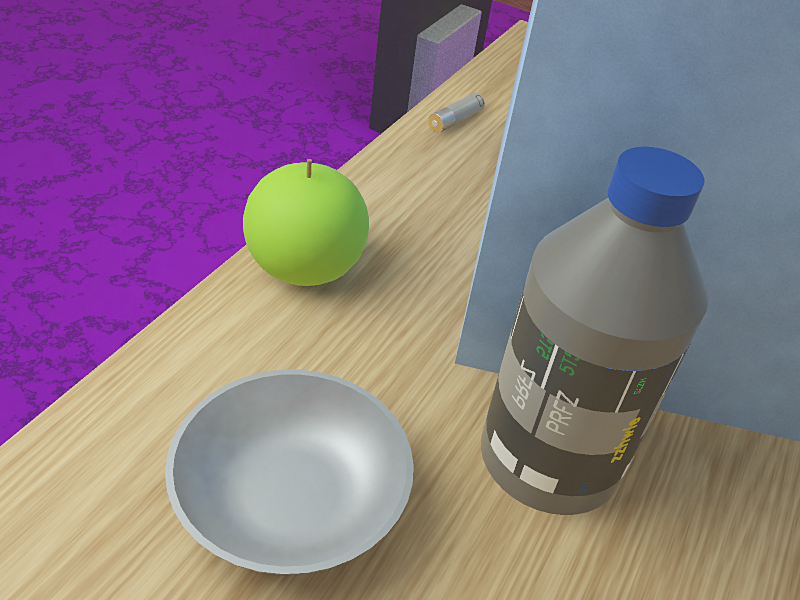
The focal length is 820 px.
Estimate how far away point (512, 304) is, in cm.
39.6
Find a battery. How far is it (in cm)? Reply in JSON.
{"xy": [456, 112], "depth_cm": 59.6}
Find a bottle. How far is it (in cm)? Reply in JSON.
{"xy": [597, 338], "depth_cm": 29.7}
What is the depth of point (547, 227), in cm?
36.3
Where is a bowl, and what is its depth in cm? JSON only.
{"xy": [289, 472], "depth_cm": 36.5}
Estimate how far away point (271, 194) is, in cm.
42.4
